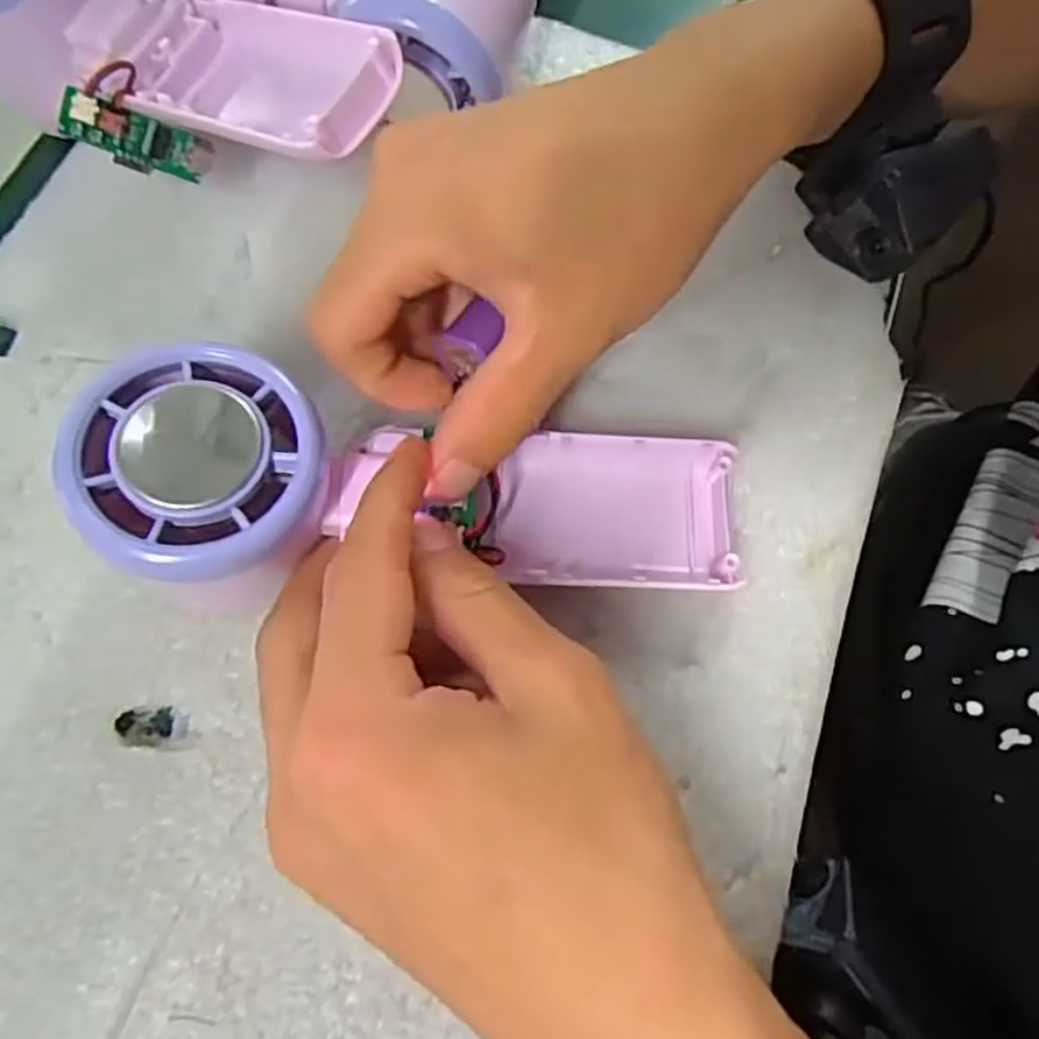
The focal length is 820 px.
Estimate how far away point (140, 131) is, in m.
0.242
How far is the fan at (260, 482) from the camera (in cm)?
21.0
